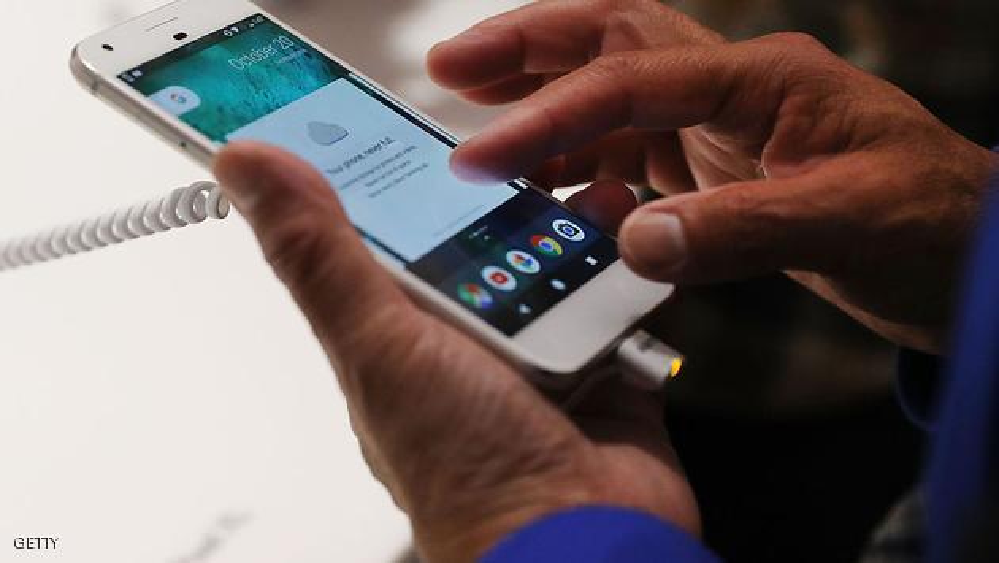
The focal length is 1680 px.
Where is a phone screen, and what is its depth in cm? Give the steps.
Location: (381, 172)
Endpoints: (181, 48), (581, 286)
Size in the image = √((581 - 181)² + (286 - 48)²) = 465 px
Real size ≈ 10.5 cm
Distance from the camera = focal length · real size / size in the image = 1680 · 10.5 / 465 = 37.9 cm
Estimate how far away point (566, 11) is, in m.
0.432
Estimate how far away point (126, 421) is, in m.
0.396
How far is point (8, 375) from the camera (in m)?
0.404
